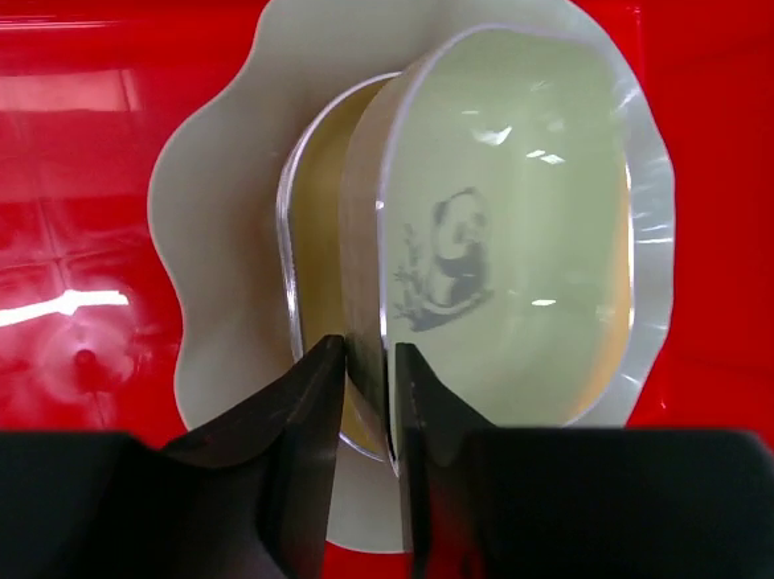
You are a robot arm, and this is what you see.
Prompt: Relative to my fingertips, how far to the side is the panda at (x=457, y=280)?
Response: 3 cm right

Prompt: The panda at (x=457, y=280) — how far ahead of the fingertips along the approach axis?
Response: 6 cm

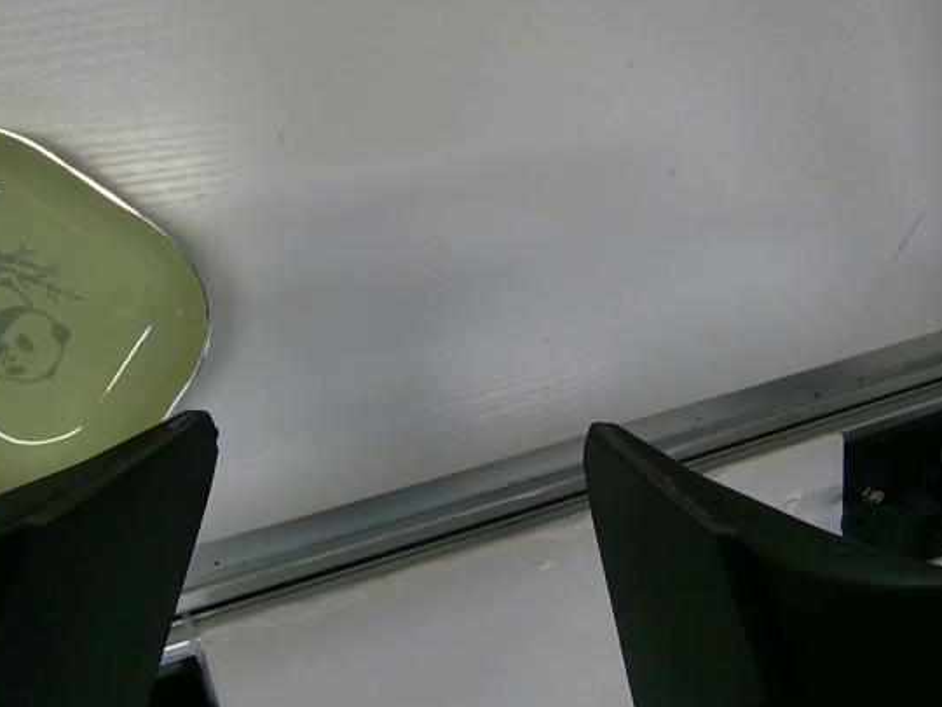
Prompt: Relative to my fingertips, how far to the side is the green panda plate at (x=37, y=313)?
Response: 16 cm left

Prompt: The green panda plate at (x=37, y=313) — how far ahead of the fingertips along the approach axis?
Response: 12 cm

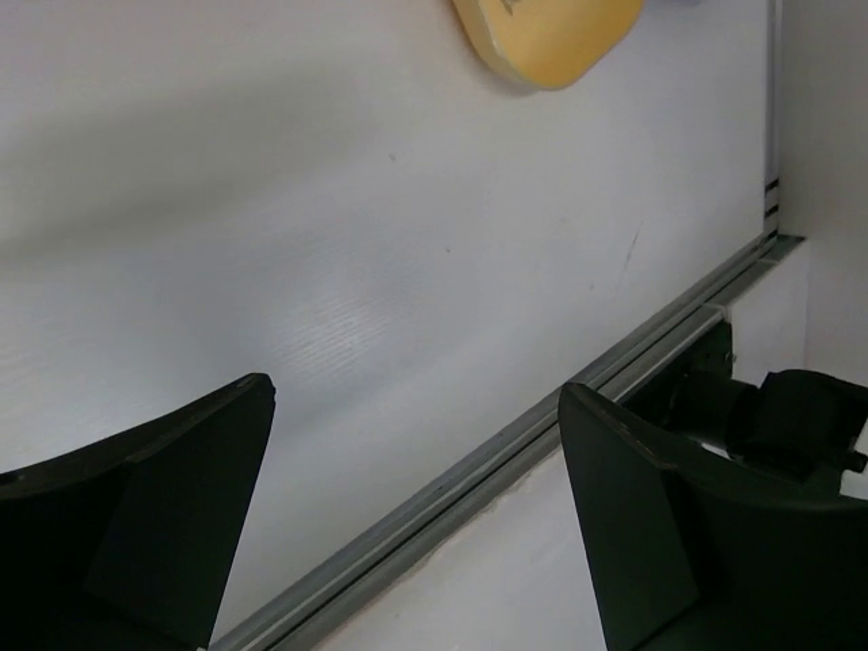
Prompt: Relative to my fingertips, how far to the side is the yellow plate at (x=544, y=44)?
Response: 7 cm right

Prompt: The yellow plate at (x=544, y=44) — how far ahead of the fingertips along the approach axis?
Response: 25 cm

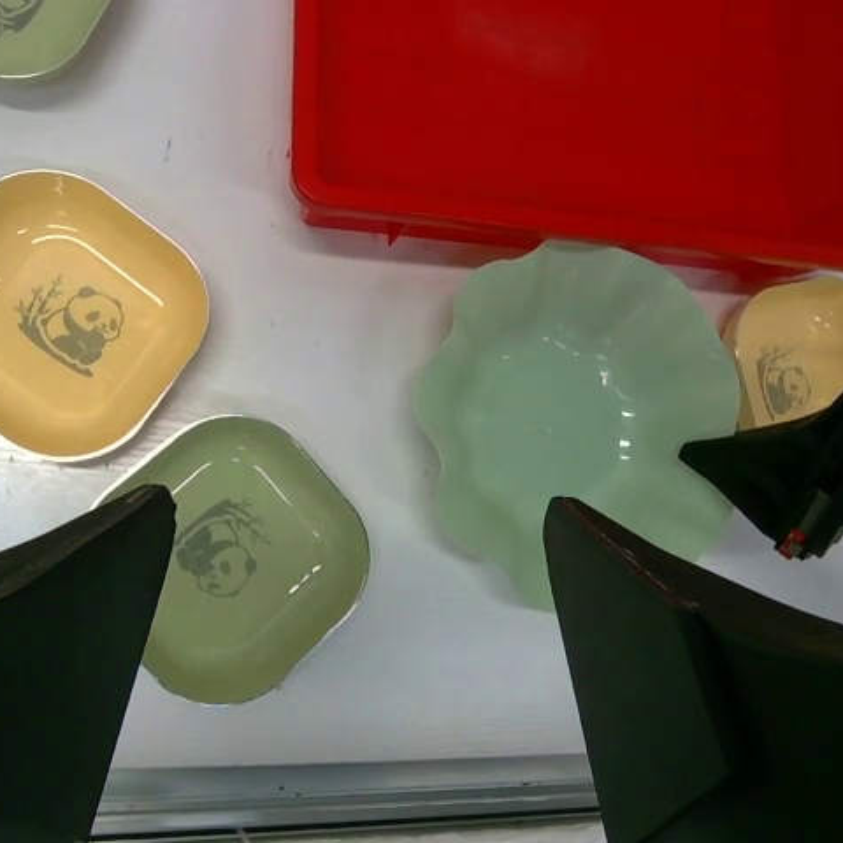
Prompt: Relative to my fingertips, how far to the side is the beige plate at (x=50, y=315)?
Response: 19 cm left

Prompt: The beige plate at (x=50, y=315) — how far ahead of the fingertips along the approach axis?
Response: 22 cm

